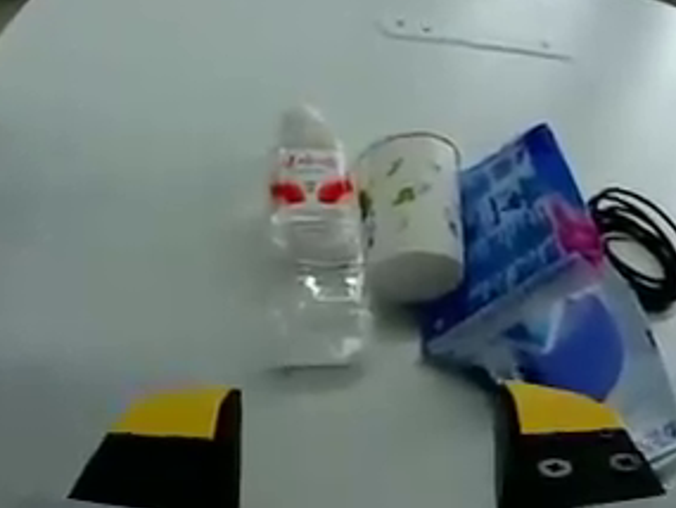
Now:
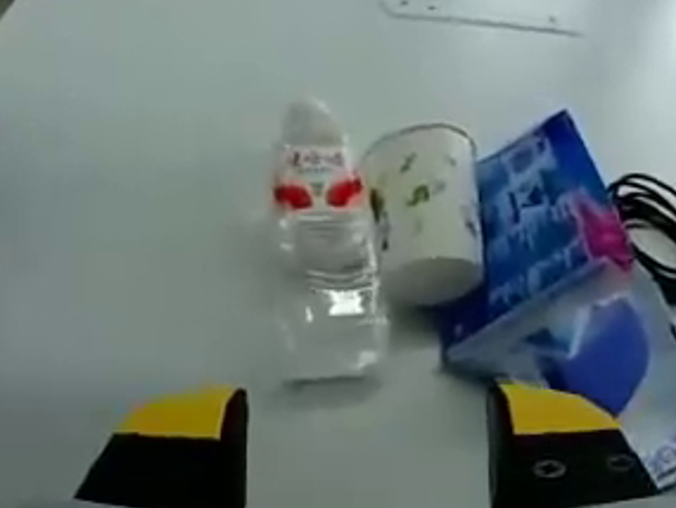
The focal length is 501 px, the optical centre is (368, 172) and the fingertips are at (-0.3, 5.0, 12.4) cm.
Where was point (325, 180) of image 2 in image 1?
[317, 179]
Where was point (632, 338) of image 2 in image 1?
[607, 337]
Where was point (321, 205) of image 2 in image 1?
[313, 201]
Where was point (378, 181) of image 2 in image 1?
[367, 183]
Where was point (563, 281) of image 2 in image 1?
[537, 275]
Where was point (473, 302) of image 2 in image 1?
[454, 299]
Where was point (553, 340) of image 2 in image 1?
[529, 334]
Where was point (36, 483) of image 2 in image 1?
[32, 469]
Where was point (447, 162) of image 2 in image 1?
[432, 167]
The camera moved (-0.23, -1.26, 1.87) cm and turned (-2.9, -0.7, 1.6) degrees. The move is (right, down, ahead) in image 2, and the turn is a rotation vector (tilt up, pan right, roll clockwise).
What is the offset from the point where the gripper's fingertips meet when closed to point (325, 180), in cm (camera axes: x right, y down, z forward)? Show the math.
Match in image 1: (317, 179)
Lens distortion: small
Without the rotation = (317, 179) rotated by (2.9, 0.7, -1.6) degrees = (323, 155)
Shift in y = 155 - 180 = -25 px
Pixels from centre = 155 - 172 = -17 px
Depth = (focal length * move down - pixels from centre * move ahead) / shift = (501 * (-1.26) - (-17) * 1.87) / (-25) = (-631.26 - (-31.79)) / (-25) = -599.47 / (-25) = 24.0 cm
Right of the camera = (x - centre x) * depth / focal length = (325 - 368) * 24.0 / 501 = -2.1 cm
Down from the camera = (y - centre y) * depth / focal length = (180 - 172) * 24.0 / 501 = 0.4 cm
Offset = (right, down, depth) - fingertips = (-2.1, 0.4, 24.0) - (-0.3, 5.0, 12.4) = (-1.8, -4.6, 11.6) cm
Is that point where the fingertips would close? no
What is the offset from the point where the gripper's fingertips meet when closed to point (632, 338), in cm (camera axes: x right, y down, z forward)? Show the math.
Match in image 1: (607, 337)
Lens distortion: large, but it mostly cancels out here
Without the rotation = (607, 337) rotated by (2.9, 0.7, -1.6) degrees = (615, 304)
Shift in y = 304 - 338 = -34 px
Pixels from centre = 304 - 172 = 132 px
Depth = (focal length * move down - pixels from centre * move ahead) / shift = (501 * (-1.26) - 132 * 1.87) / (-34) = (-631.26 - 246.84) / (-34) = -878.1 / (-34) = 25.8 cm
Right of the camera: about 15.7 cm
Down from the camera: about 9.9 cm
Offset = (right, down, depth) - fingertips = (15.7, 9.9, 25.8) - (-0.3, 5.0, 12.4) = (16.0, 4.9, 13.4) cm
Is that point where the fingertips would close? no
